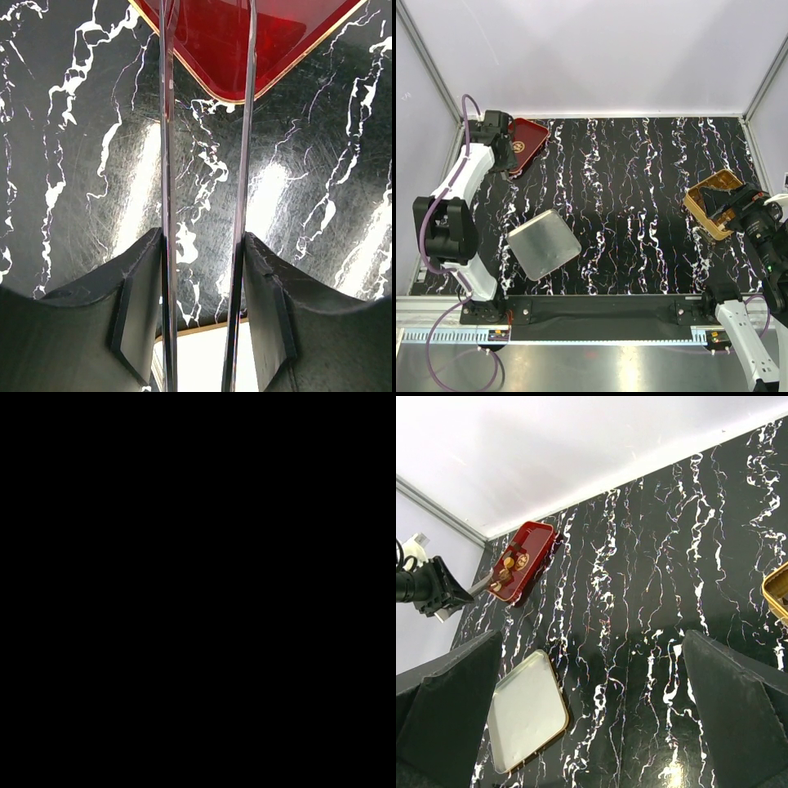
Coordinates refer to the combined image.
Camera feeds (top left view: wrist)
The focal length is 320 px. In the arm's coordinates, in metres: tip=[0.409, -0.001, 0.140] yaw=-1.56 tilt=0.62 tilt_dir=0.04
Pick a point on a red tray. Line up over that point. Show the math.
Red tray: at (232, 41)
Going straight down, the gripper lands at: (208, 185)
Error right in the image ≈ 0.015 m
Error up in the image ≈ 0.112 m
Image right, in the arm's axes = (cos(yaw), sin(yaw)) = (cos(-1.56), sin(-1.56)) = (0.011, -1.000)
Image up, in the arm's axes = (-sin(yaw), cos(yaw)) = (1.000, 0.011)
Move = error right · image right + error up · image up = 0.015 · (0.011, -1.000) + 0.112 · (1.000, 0.011) = (0.112, -0.014) m
Target = tip + move = (0.409, -0.001) + (0.112, -0.014) = (0.521, -0.015) m
Length of the move = √(0.112² + (-0.014)²) = 0.113 m
Lined up before moving (within 0.02 m)? 0.113 ≥ 0.02, so no
